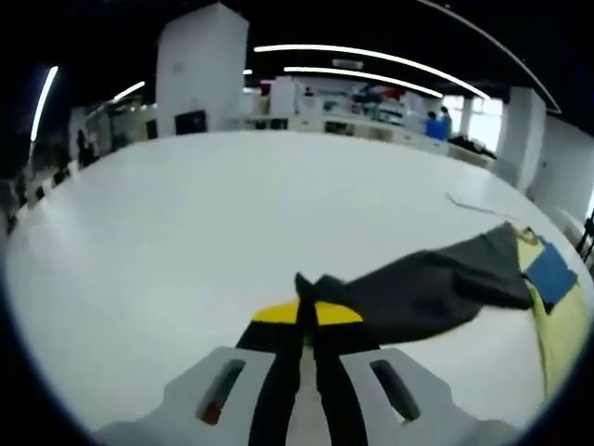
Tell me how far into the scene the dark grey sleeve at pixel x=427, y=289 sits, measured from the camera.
5.2 inches.
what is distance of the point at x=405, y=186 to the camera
14.1 inches.
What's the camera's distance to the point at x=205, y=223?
8.7 inches.
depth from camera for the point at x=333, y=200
11.2 inches.
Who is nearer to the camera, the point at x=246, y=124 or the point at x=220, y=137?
The point at x=220, y=137.
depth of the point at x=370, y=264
6.9 inches.
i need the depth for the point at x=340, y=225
9.0 inches.
